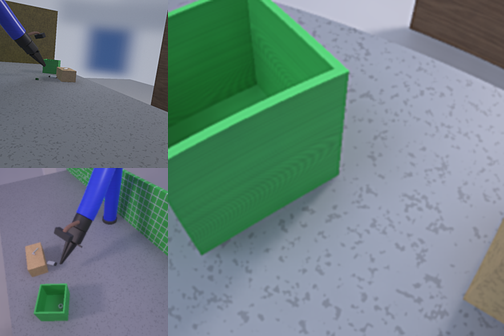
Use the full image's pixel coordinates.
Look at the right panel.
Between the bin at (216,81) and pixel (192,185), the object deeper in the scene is the bin at (216,81).
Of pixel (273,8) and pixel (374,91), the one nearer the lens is pixel (273,8).
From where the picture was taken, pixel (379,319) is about 0.20 metres away.
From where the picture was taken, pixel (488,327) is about 0.20 metres away.
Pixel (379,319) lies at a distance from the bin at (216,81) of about 0.18 metres.
